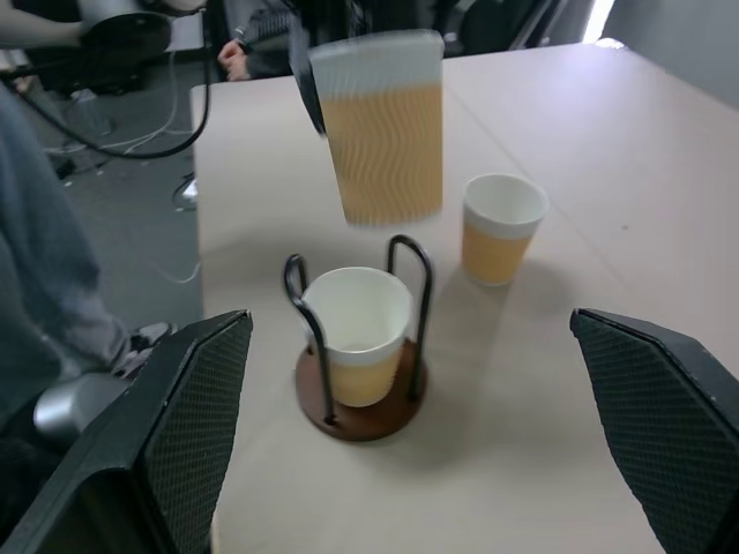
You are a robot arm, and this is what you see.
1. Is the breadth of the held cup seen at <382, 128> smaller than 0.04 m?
no
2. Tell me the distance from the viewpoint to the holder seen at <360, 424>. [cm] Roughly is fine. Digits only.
33
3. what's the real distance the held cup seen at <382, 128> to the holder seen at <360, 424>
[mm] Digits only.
213
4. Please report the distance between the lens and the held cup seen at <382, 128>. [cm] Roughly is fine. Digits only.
21
